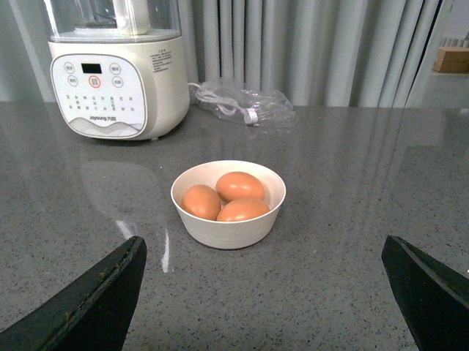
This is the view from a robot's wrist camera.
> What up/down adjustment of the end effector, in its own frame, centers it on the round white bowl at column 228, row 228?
down: 100 mm
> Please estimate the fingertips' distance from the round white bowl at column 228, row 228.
163 mm
